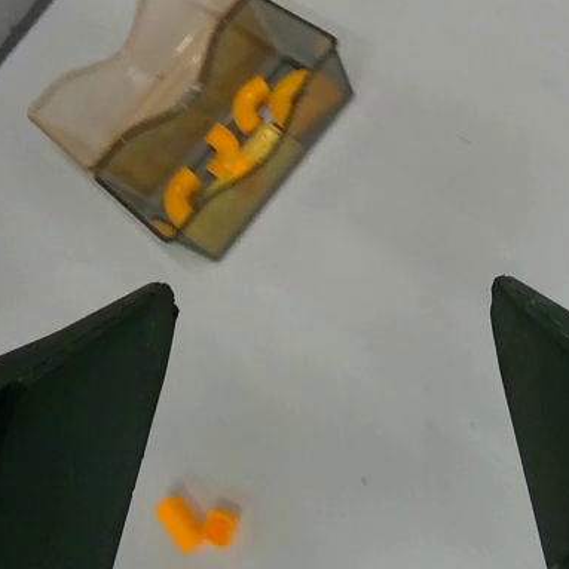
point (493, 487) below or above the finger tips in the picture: Below
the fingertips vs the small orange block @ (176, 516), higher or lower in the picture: Higher
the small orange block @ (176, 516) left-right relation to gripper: Left
